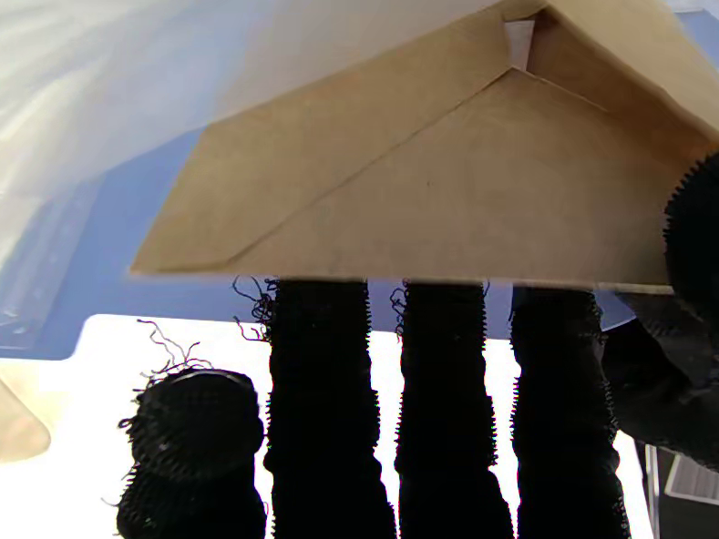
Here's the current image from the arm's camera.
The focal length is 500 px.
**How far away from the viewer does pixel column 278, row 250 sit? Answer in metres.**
0.090m.

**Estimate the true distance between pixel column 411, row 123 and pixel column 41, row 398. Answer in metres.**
0.386m.

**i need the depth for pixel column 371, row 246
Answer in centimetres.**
9.2cm.

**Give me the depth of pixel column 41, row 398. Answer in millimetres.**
387mm.

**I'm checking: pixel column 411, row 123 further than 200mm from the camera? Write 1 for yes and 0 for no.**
0

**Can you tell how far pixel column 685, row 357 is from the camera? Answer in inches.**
6.0in.

